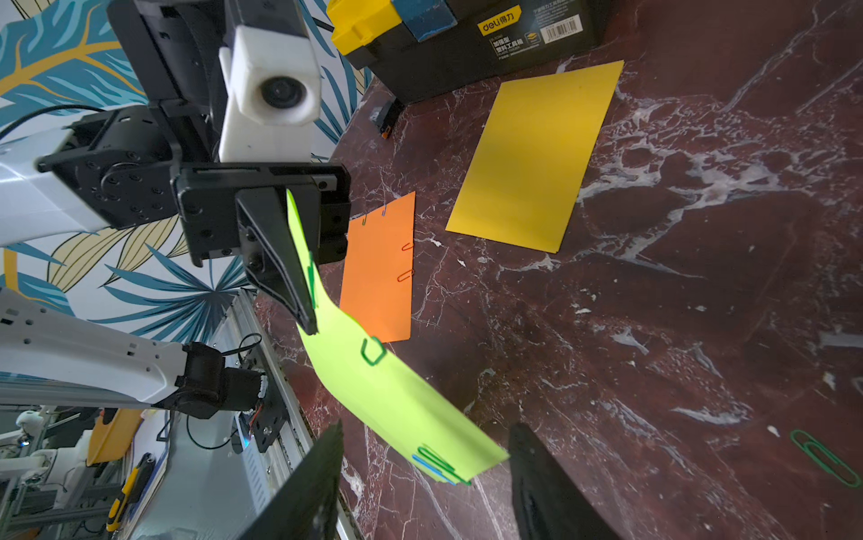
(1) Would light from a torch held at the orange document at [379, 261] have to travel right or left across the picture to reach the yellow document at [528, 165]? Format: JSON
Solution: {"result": "right"}
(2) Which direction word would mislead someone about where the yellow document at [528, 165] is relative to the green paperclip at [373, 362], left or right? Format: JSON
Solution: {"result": "left"}
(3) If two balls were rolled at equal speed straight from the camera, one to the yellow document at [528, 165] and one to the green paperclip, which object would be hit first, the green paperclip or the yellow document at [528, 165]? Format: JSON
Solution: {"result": "the green paperclip"}
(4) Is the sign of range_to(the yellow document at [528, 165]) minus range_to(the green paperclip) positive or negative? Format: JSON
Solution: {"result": "positive"}
